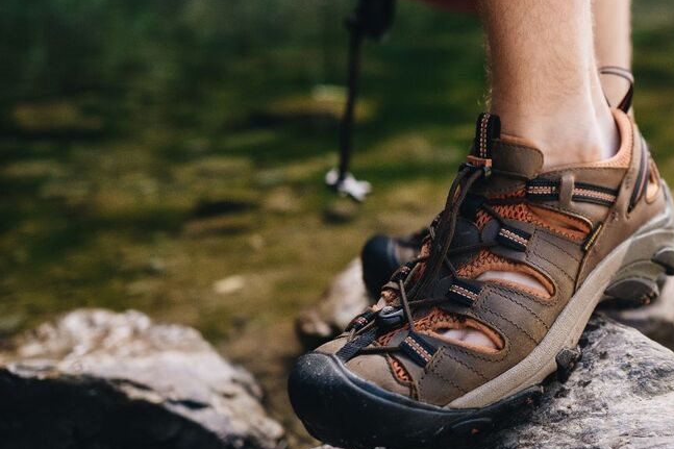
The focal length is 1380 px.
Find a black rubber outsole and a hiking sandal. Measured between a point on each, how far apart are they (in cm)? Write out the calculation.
Black rubber outsole: at (422, 422), depth ≈ 81.3 cm
Hiking sandal: at (492, 294), depth ≈ 85.1 cm
Offset across the image ≈ 8.5 cm
Depth offset = 85.1 − 81.3 = 3.8 cm
Straight-line distance = √(offset across the image² + depth offset²) = √(8.5² + 3.8²) = 9.3 cm
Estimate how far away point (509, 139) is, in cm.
86.7
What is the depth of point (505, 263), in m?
0.86
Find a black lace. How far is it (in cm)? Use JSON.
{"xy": [431, 263], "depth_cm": 87.6}
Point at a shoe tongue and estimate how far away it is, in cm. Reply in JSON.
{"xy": [504, 150], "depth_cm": 87.0}
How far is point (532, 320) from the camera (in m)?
0.85
